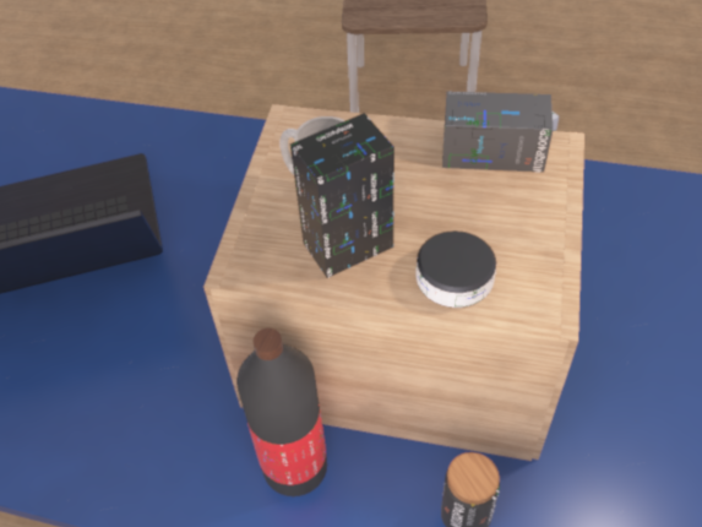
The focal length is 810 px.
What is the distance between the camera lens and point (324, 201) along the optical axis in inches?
32.05

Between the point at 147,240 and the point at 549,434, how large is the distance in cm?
64.4

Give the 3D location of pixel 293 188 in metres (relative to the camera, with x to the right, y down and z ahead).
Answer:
(-0.072, -0.094, 1.001)

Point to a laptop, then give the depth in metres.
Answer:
[38,216], 1.363 metres

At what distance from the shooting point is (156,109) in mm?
1536

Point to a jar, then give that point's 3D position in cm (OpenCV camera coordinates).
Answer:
(469, 495), at (13.3, 26.1, 92.5)

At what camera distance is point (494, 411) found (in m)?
0.996

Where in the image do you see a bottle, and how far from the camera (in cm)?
[283, 414], 88.0 cm

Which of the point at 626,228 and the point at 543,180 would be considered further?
the point at 626,228

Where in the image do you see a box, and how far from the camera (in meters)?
(498,131), 0.954 meters

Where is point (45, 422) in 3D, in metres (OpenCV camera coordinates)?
(-0.436, 0.227, 1.136)

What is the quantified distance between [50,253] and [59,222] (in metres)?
0.218

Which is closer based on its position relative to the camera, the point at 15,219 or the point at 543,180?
the point at 543,180

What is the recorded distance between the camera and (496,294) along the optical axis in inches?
35.12

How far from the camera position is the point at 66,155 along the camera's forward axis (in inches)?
57.88

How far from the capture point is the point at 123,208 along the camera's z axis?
1.364 m

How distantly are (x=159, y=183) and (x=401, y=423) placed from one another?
2.089ft

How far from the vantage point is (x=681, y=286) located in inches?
48.88

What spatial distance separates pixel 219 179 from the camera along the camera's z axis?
55.72 inches

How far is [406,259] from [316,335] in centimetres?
13.6
